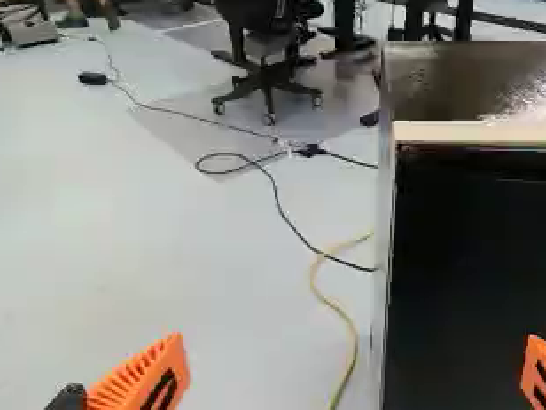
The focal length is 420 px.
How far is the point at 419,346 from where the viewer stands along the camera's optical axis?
559 mm

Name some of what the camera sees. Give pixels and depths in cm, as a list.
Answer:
- fridge (507, 84): 53.5 cm

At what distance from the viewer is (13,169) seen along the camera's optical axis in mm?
2296

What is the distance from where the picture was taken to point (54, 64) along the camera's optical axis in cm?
373.6

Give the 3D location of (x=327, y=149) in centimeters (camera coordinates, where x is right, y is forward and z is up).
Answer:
(27.8, 213.7, 26.6)

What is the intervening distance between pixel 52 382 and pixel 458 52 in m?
1.25

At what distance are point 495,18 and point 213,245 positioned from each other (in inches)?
179.11

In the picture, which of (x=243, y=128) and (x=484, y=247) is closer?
(x=484, y=247)

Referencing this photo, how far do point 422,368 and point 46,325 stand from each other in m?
1.20

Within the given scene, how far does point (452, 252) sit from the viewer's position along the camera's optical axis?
46.0cm

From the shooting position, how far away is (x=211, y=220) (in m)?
1.73

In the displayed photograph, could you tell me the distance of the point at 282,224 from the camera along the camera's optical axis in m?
1.65

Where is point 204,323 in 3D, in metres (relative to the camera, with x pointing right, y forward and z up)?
(-0.197, 1.286, -0.359)

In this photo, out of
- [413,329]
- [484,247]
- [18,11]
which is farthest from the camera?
[18,11]

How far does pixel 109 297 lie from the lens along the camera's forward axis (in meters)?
1.44

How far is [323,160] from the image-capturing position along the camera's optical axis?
2.05 metres

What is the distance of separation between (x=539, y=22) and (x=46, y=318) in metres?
5.12

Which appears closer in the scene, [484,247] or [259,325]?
[484,247]
